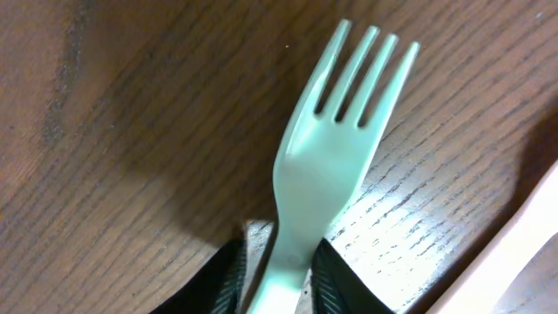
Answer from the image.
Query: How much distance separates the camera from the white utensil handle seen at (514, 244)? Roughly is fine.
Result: About 0.09 m
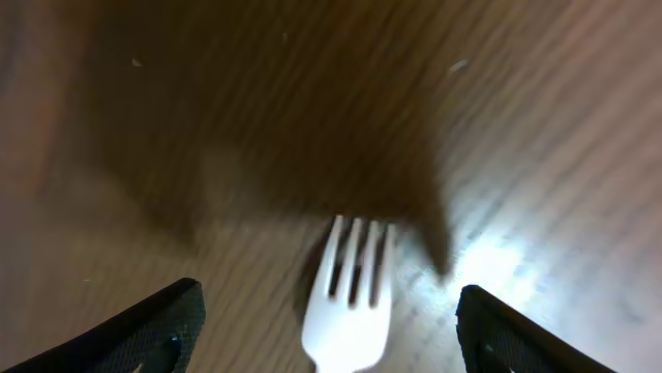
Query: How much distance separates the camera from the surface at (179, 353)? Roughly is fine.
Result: About 0.08 m
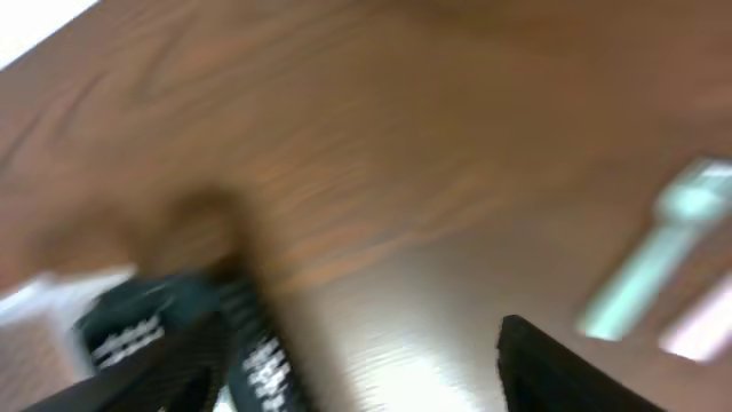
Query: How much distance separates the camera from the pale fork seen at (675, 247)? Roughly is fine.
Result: About 0.28 m
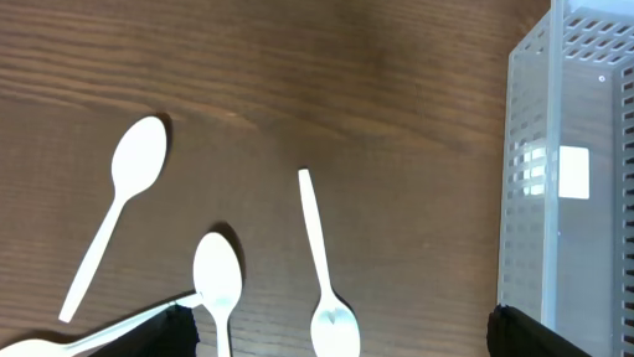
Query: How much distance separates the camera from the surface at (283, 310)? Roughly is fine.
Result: About 0.32 m
